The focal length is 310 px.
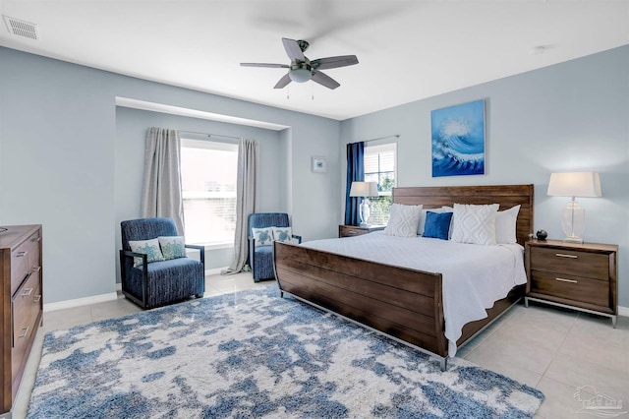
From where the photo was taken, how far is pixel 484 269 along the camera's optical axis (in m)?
2.74

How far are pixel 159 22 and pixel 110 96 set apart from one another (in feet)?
5.11

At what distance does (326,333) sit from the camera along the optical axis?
283cm

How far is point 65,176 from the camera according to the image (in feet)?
11.4

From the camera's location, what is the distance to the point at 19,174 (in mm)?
3246

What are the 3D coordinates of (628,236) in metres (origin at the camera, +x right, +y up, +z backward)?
(3.19, -0.27, -3.18)

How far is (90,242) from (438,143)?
4766 millimetres

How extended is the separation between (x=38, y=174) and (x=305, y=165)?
3.67m

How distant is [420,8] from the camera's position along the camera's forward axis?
251 cm

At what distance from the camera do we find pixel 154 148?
446 centimetres

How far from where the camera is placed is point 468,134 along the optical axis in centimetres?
432

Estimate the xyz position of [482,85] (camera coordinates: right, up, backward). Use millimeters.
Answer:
(2257, 1675, -4215)

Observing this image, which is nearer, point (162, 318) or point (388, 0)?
point (388, 0)

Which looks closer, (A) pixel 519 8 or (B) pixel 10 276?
(B) pixel 10 276

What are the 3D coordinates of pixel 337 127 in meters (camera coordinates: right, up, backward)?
(0.46, 1.64, -6.24)

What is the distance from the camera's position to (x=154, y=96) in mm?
4078

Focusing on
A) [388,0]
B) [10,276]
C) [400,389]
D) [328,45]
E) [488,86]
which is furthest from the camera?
[488,86]

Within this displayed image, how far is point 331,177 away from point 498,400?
4.67 metres

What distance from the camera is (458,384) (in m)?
2.07

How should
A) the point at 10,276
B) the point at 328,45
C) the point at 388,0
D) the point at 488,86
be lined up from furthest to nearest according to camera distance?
the point at 488,86 → the point at 328,45 → the point at 388,0 → the point at 10,276

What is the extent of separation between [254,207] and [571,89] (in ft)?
14.9

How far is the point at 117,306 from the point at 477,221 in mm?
4268

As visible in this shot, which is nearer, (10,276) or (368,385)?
(10,276)
